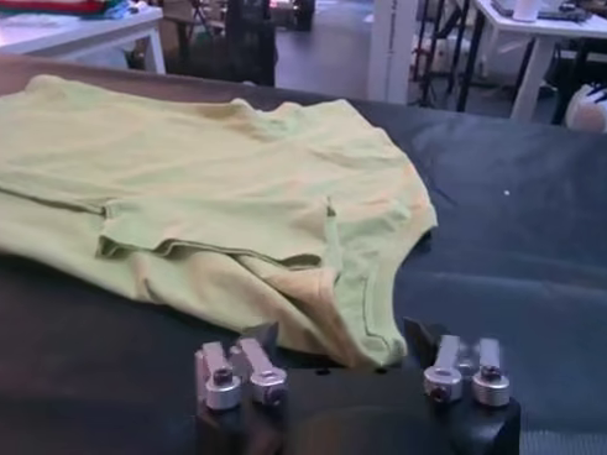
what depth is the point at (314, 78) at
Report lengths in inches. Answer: The distance between the lens and the point at (314, 78) is 133.7 in.
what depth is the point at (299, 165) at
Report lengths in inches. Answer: The distance between the lens and the point at (299, 165) is 16.8 in.
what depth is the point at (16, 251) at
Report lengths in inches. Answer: The distance between the lens and the point at (16, 251) is 11.8 in.
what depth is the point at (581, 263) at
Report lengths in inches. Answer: The distance between the lens and the point at (581, 263) is 12.1 in.
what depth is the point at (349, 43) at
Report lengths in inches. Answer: The distance between the lens and the point at (349, 43) is 173.9 in.
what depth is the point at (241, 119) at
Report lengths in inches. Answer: The distance between the lens and the point at (241, 119) is 20.0 in.
